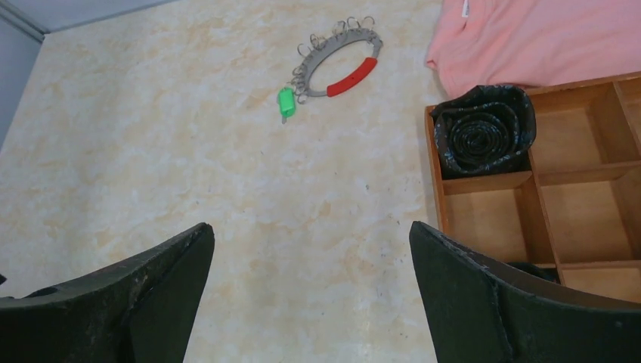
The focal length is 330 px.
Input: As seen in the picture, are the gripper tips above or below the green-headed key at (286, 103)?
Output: below
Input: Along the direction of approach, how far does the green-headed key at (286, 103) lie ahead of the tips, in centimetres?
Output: 30.6
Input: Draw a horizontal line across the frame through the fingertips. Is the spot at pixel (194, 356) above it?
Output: no
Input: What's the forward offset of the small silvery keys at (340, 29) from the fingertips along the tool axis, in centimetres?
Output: 41.1
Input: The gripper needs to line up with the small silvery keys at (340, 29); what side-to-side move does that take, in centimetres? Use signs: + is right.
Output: 3.5
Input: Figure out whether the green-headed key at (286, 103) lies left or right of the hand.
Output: left
